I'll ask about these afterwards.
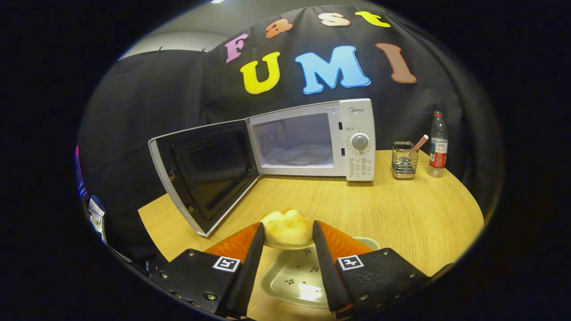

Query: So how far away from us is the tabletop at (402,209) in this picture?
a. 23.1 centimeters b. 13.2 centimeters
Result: a
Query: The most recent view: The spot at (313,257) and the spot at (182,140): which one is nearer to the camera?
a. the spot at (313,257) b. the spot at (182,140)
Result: a
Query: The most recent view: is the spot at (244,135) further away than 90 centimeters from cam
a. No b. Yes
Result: a
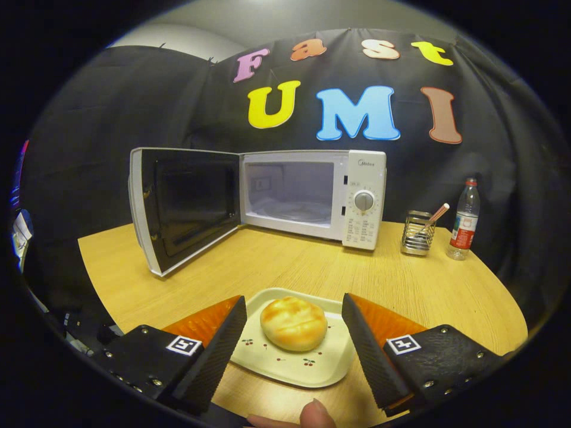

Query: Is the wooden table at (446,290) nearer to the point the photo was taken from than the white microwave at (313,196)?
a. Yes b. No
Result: a
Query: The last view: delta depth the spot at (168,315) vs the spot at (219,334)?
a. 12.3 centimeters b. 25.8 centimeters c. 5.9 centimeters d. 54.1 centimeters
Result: a
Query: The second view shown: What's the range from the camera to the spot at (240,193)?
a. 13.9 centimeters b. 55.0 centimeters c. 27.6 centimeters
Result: b
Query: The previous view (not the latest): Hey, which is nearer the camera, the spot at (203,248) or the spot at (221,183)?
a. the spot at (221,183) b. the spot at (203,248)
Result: b
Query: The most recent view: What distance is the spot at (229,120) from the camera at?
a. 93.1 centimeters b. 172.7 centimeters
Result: a
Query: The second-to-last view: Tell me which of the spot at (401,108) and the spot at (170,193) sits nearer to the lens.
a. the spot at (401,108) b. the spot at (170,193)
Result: b
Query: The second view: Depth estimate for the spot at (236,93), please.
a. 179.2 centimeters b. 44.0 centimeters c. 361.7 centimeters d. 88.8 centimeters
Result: d
